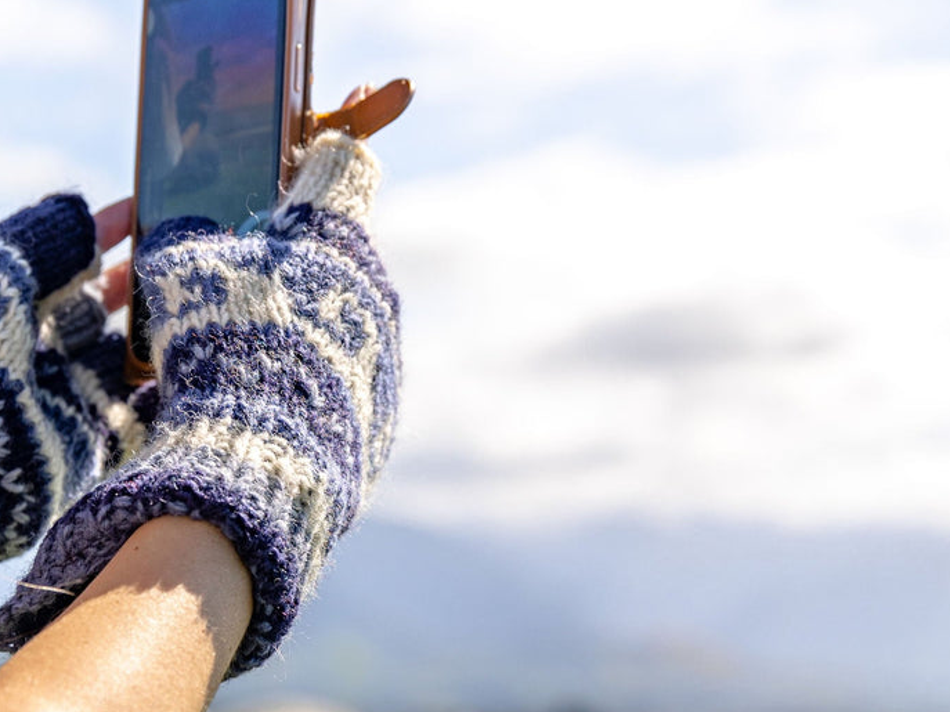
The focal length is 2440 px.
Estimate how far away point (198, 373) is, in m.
0.731
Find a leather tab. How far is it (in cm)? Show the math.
Location: (365, 112)
Opposite edges: (304, 136), (412, 93)
Span in the image = √((412 − 304)² + (136 − 93)²) = 116 px
Physical span ≈ 3.9 cm
Distance from the camera = focal length × physical span / span in the image = 2440 × 3.9 / 116 = 82.0 cm
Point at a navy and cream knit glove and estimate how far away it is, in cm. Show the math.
Location: (250, 398)
Opposite edges: (10, 647), (371, 154)
Span in the image = √((371 − 10)² + (647 − 154)²) = 611 px
Physical span ≈ 18.3 cm
Distance from the camera = focal length × physical span / span in the image = 2440 × 18.3 / 611 = 73.1 cm
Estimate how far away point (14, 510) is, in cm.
81.7
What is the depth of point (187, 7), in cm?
85.6
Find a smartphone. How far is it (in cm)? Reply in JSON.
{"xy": [221, 89], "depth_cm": 83.6}
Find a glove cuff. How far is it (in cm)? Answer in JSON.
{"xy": [144, 505], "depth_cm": 67.6}
